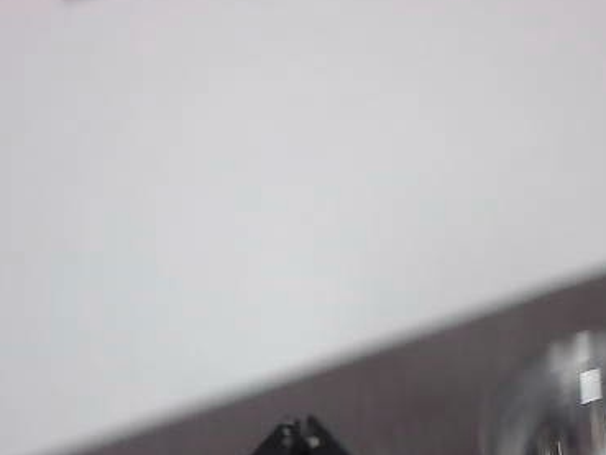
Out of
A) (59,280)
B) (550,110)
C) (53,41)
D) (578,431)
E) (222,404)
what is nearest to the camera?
(578,431)

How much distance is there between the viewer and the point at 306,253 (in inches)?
33.03

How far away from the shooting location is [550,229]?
0.92 meters

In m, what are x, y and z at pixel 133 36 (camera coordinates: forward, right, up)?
(0.715, -0.158, 0.177)

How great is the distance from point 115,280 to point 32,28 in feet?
0.83

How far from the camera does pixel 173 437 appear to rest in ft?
2.53

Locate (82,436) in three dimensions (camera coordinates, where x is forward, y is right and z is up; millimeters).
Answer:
(804, -242, -229)

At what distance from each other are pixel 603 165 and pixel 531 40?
186 millimetres

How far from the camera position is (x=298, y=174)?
2.645 feet

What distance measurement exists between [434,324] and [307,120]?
279 mm

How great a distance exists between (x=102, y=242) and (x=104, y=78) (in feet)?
0.53

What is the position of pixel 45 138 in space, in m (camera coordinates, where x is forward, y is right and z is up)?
(0.718, -0.245, 0.084)

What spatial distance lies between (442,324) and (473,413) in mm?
196

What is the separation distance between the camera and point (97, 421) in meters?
0.81

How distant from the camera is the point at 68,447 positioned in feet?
2.61

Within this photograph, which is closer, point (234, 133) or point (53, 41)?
point (53, 41)

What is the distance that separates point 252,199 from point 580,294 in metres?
0.39

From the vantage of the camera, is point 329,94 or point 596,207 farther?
point 596,207

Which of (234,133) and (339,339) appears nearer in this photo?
(234,133)

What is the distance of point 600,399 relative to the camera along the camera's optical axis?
44.5 cm

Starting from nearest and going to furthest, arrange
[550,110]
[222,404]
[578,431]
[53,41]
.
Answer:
[578,431] < [53,41] < [222,404] < [550,110]

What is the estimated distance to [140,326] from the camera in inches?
31.47

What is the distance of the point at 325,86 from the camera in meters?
0.79
